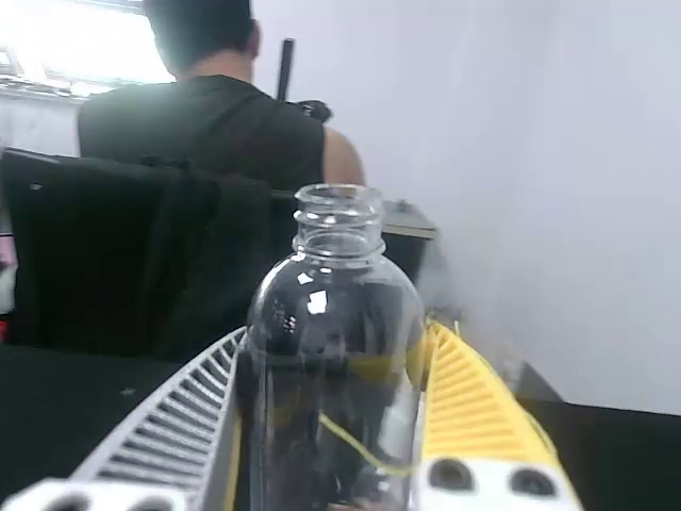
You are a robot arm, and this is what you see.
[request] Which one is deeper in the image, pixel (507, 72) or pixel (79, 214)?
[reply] pixel (507, 72)
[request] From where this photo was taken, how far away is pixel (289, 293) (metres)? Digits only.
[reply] 0.11
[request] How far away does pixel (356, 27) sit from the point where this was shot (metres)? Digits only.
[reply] 1.86
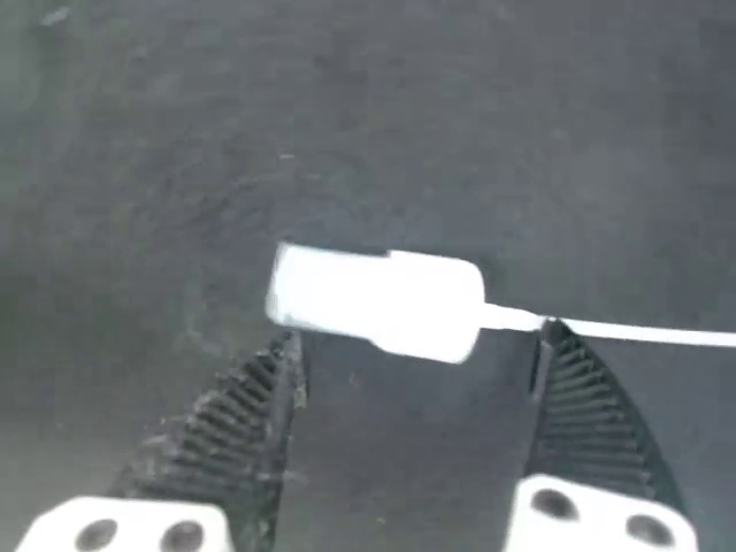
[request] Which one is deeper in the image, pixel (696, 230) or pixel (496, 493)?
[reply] pixel (496, 493)
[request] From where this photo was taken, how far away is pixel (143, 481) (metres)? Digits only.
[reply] 0.08
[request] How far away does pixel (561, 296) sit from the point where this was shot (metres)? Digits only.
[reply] 0.13
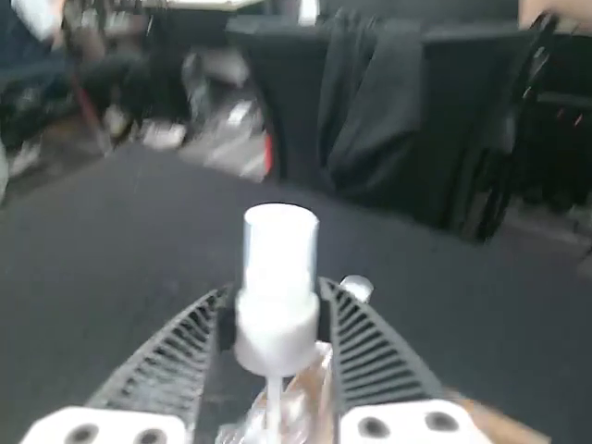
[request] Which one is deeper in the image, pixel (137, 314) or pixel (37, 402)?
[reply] pixel (137, 314)
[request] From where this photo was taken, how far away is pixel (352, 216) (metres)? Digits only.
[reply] 0.46
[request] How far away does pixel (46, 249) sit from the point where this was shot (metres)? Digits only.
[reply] 0.47
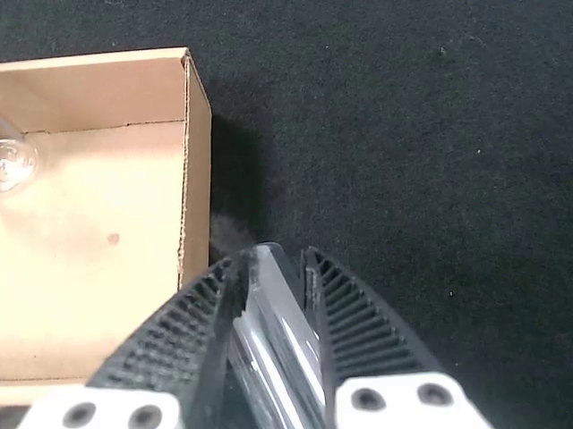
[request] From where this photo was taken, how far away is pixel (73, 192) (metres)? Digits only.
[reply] 0.23
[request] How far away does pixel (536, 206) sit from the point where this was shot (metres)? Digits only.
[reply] 0.20
